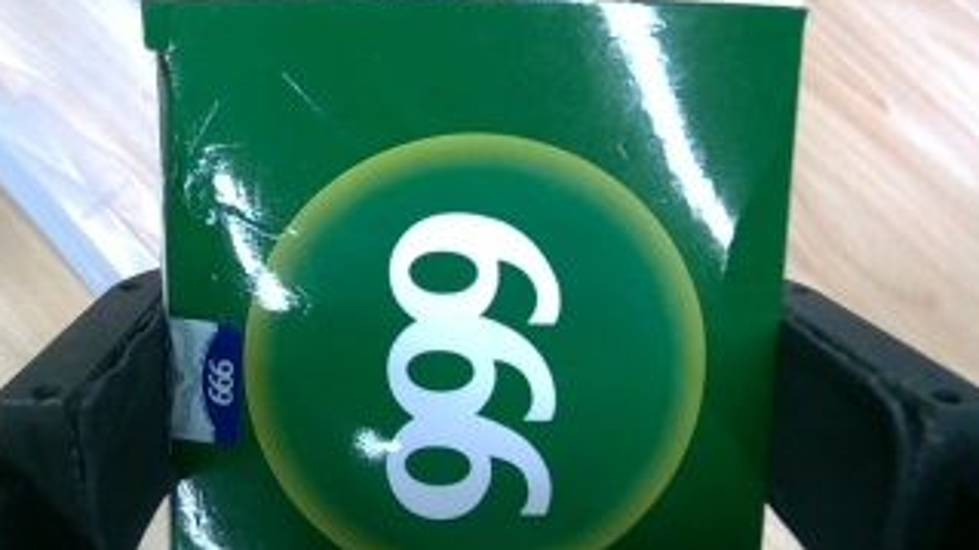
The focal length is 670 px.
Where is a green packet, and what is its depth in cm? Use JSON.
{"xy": [477, 176], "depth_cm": 7.7}
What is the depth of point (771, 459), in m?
0.08
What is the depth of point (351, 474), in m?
0.08
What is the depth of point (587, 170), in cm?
7.7
